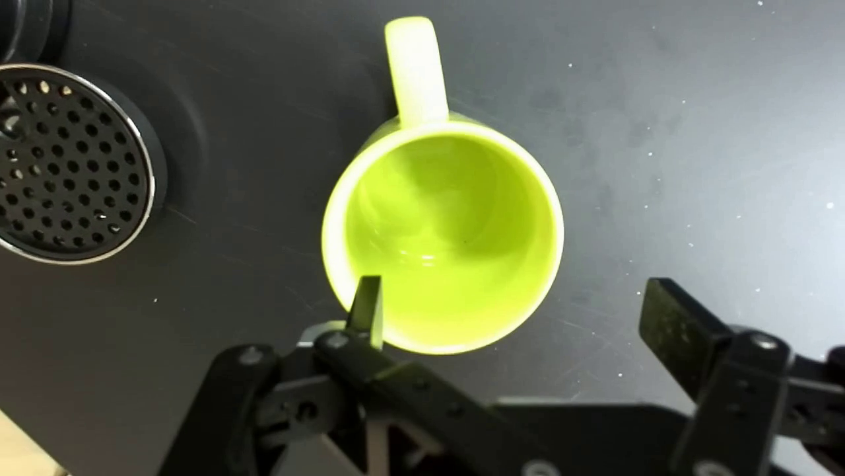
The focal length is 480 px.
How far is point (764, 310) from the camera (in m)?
0.29
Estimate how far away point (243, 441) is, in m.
0.08
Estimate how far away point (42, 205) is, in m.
0.23
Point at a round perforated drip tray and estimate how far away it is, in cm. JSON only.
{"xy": [72, 164], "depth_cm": 22.4}
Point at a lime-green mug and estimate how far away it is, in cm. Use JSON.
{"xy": [438, 219], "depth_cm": 25.6}
